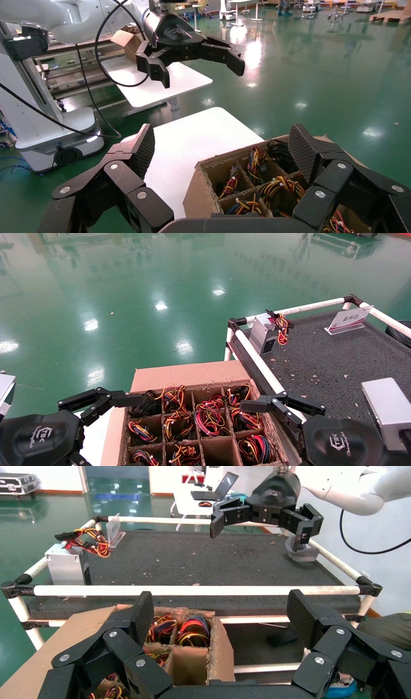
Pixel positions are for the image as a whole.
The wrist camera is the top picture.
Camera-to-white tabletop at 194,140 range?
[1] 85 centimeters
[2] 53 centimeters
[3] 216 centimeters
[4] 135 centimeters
1
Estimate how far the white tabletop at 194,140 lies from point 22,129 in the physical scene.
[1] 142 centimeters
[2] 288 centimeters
1
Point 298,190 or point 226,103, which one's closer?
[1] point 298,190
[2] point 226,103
1
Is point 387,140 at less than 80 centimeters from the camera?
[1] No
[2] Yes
1
